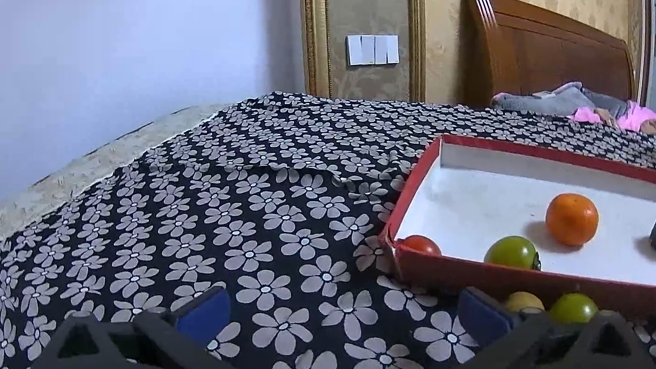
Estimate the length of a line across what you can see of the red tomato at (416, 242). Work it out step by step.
True size ~ 2.3 cm
Opposite edges: (403, 238), (439, 249)
Apparent size = sqrt((439 - 403)**2 + (249 - 238)**2) = 38 px
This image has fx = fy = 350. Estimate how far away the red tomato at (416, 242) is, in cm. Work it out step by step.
Distance from the camera = focal length * true size / apparent size = 350 * 2.3 / 38 = 21.2 cm
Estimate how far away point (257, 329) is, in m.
0.172
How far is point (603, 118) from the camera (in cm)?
88.8
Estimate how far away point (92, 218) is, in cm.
29.1
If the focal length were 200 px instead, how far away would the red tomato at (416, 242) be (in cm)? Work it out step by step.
Distance from the camera = focal length * true size / apparent size = 200 * 2.3 / 38 = 12.1 cm
